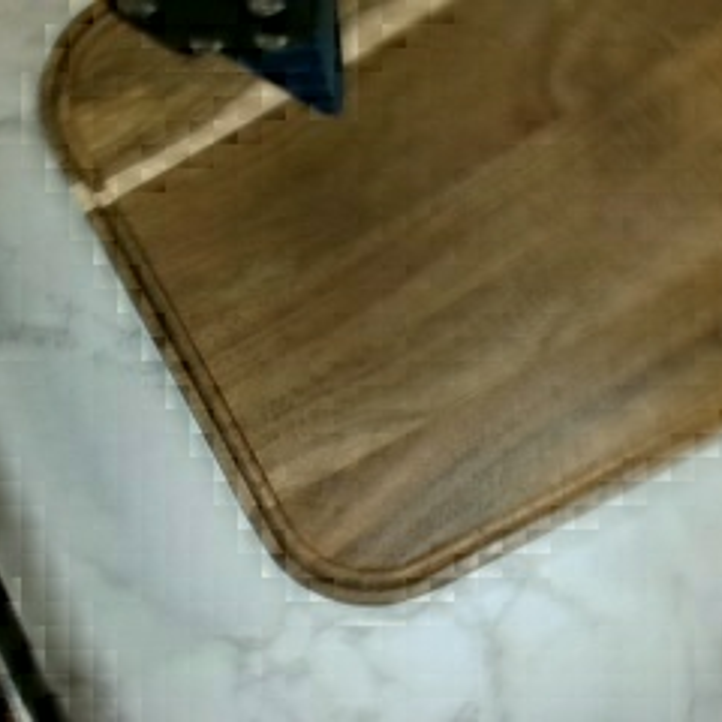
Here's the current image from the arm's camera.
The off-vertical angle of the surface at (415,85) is 89°.
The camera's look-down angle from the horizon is 81°.
